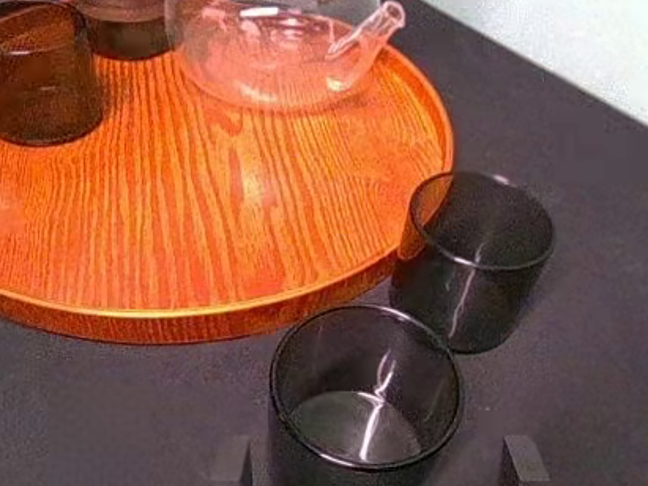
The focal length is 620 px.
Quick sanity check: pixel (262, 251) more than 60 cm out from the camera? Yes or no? no
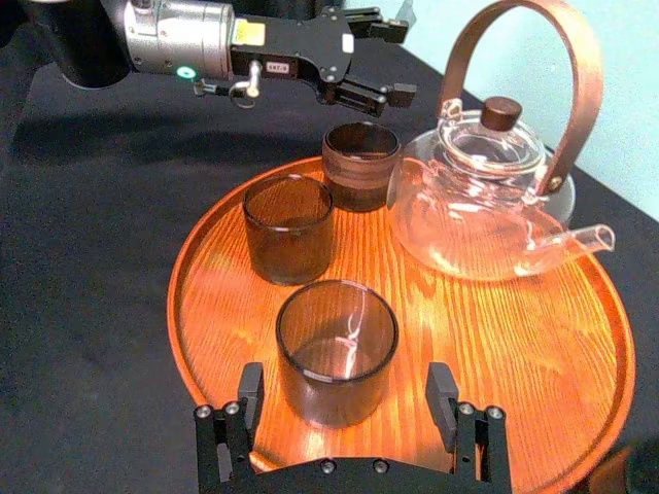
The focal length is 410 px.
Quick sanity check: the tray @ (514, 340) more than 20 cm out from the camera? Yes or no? yes
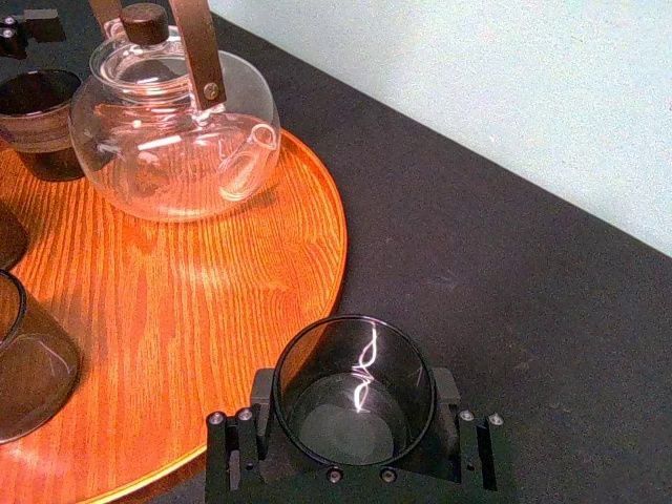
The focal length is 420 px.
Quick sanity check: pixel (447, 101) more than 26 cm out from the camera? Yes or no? yes
